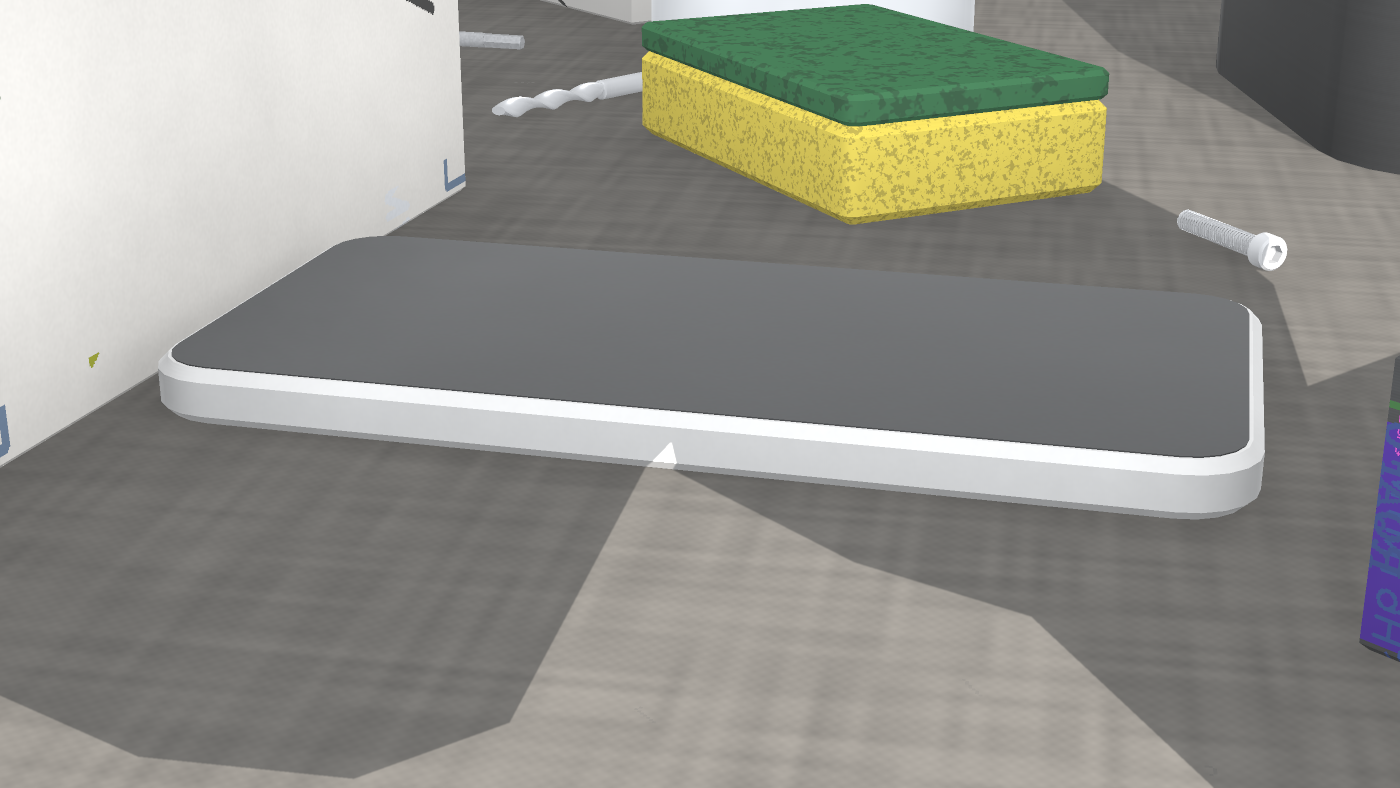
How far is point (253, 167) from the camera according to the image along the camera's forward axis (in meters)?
0.316

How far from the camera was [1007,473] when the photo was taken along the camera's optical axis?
0.247 meters

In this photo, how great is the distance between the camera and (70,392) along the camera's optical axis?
273 millimetres

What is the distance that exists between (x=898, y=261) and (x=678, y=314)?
69mm

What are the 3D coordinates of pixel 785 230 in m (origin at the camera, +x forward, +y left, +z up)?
(0.371, -0.016, 0.031)

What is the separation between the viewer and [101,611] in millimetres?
221

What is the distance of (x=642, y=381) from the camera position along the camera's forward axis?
26.8 centimetres

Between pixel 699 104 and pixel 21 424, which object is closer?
pixel 21 424

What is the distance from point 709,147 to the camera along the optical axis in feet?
1.375

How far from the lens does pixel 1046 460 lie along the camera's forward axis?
0.245 m

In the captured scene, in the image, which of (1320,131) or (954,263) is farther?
(1320,131)

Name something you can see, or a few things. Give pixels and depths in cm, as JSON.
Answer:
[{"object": "sponge", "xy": [875, 110], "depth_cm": 36.7}]

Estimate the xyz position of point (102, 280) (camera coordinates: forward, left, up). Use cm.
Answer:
(27.8, 8.4, 1.6)

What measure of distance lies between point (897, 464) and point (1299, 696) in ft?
0.210

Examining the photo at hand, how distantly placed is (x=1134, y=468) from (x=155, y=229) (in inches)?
5.72

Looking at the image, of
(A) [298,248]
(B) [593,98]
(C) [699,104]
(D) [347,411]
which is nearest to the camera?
(D) [347,411]

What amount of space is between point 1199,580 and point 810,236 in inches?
6.02

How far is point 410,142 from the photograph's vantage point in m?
0.372
